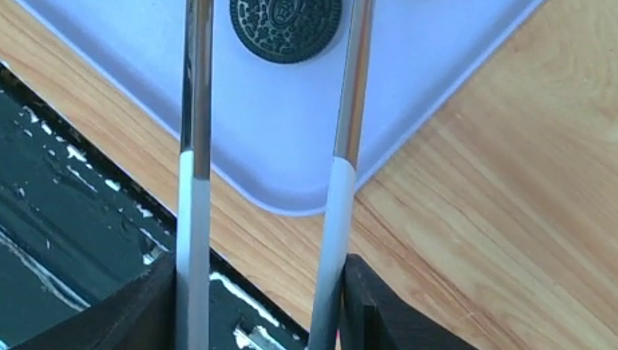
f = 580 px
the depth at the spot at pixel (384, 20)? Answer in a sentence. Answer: The estimated depth of the spot at pixel (384, 20) from the camera is 9.6 inches.
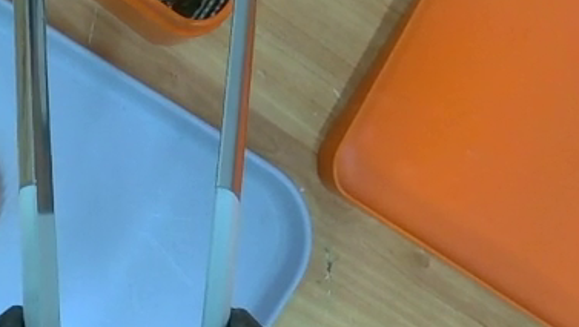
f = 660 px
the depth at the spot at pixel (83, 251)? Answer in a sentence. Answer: The estimated depth of the spot at pixel (83, 251) from the camera is 9.7 inches.
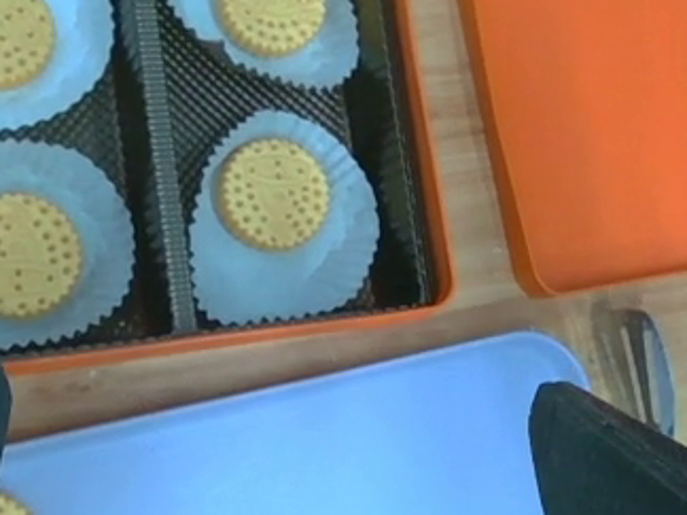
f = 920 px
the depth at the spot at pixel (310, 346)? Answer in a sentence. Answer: The estimated depth of the spot at pixel (310, 346) from the camera is 15.6 inches.
